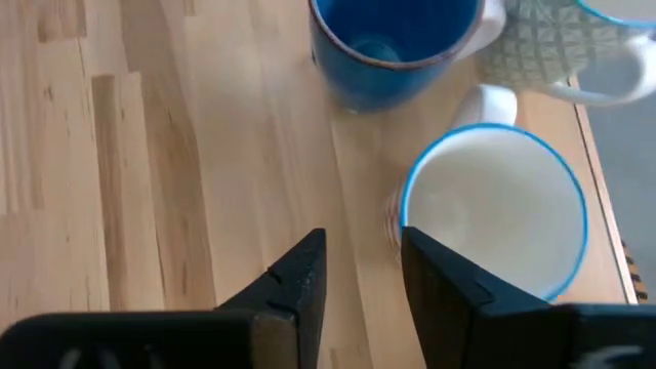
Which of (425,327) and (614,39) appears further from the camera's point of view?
(614,39)

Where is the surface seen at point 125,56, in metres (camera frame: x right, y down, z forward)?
(-0.192, -0.118, 0.303)

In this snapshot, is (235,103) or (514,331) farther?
(235,103)

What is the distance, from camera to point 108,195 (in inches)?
11.31

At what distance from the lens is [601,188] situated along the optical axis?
25.7 centimetres

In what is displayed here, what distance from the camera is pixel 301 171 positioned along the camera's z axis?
0.969 ft

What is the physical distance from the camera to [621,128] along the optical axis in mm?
1181

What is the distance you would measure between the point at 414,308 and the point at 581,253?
101mm

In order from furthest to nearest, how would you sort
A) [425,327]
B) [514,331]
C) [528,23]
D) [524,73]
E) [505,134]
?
[524,73]
[528,23]
[505,134]
[425,327]
[514,331]

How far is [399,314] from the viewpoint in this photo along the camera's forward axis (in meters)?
0.239

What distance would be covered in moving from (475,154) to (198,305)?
246 millimetres

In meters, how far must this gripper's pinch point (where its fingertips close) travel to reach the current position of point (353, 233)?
0.138

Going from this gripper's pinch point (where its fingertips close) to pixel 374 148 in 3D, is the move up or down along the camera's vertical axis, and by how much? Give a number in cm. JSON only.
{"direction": "up", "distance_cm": 4.6}

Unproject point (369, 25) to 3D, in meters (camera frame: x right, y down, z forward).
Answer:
(0.024, -0.110, 0.229)

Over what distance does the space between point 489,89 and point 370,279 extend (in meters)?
0.148

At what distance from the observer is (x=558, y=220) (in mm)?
153

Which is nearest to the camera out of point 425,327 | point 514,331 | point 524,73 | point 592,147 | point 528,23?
point 514,331

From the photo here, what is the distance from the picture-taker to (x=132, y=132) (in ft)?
0.967

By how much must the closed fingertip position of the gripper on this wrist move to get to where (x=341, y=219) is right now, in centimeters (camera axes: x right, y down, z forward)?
(-0.4, 1.2, 18.2)

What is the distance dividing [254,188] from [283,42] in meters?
0.139

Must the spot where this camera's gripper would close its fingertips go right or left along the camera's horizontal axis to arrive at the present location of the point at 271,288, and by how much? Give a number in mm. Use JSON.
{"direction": "left", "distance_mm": 23}

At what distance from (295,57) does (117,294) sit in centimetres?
25.8

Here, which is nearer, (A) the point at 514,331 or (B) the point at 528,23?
(A) the point at 514,331

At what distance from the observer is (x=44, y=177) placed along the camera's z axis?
0.942 feet

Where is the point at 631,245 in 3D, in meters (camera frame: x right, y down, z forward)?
(1.017, 0.208, 1.126)

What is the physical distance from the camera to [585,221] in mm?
148

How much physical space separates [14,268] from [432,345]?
353mm
